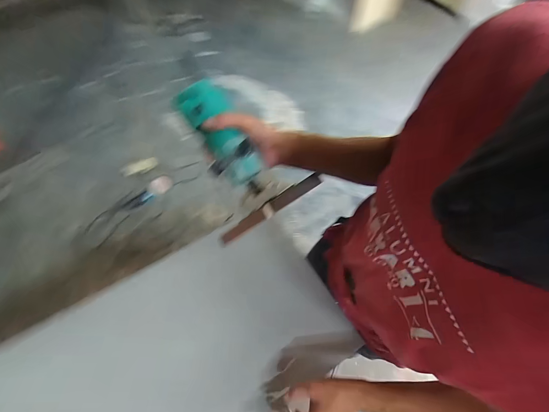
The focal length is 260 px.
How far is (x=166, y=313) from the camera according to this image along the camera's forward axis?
2.302 ft

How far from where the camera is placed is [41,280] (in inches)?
69.97

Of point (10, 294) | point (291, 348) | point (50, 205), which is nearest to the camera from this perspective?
point (291, 348)

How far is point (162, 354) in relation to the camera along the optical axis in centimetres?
66.6

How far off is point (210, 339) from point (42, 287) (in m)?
1.69

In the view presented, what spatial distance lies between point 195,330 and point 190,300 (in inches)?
3.12

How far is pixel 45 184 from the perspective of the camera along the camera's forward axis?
1.83m

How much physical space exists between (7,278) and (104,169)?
90.5 centimetres

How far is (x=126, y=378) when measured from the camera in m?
0.62

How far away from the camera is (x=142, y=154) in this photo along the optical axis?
202.5cm

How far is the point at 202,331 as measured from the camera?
70.7 centimetres

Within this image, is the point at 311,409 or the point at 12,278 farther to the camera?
the point at 12,278

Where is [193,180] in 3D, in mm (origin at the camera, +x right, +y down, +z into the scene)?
(-504, -156, 1636)

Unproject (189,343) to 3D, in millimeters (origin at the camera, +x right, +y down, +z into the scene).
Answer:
(-224, 363, 693)

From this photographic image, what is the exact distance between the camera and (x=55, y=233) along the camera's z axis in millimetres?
1882

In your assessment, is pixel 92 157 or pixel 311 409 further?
pixel 92 157

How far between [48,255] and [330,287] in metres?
2.12

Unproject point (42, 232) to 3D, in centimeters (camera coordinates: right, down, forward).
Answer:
(-162.6, 18.8, 184.1)

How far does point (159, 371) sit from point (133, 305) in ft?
0.57

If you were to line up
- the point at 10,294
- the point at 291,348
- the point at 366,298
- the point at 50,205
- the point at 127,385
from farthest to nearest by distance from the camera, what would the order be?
1. the point at 50,205
2. the point at 10,294
3. the point at 127,385
4. the point at 291,348
5. the point at 366,298

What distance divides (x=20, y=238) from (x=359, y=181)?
228.2 centimetres

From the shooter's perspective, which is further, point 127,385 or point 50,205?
point 50,205

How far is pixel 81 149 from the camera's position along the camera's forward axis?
1859mm
